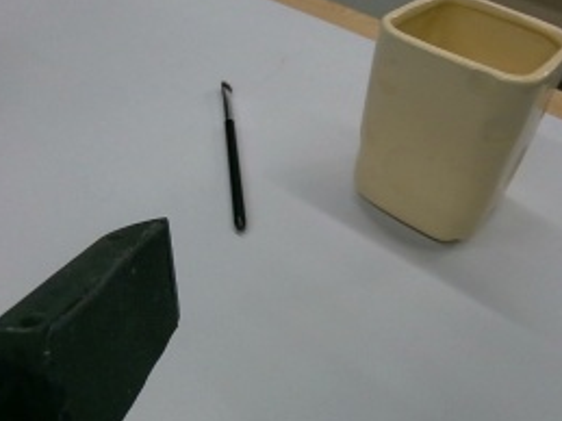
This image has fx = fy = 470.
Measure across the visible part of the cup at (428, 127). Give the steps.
Real size ≈ 12.8 cm
Edge pixels: (378, 206), (507, 7)
Apparent size = √((507 − 378)² + (206 − 7)²) = 237 px
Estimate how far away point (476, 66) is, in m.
0.198
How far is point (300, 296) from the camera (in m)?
0.234
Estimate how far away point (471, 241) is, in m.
0.276
